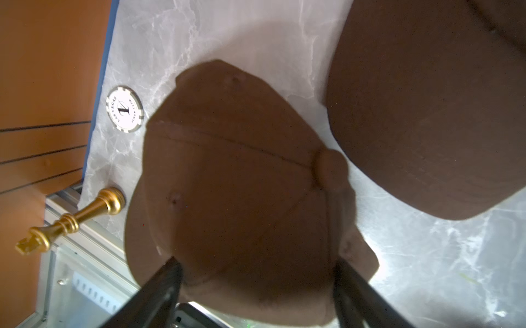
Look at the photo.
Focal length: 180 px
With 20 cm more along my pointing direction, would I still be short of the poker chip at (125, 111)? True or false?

false

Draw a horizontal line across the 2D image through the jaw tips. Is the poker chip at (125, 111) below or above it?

above

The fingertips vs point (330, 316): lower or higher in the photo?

higher

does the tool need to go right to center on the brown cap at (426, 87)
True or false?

true

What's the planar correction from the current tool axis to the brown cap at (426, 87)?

right by 8.9 cm, then up by 7.7 cm

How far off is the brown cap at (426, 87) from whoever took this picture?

about 9.7 cm

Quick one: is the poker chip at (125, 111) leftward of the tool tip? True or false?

true

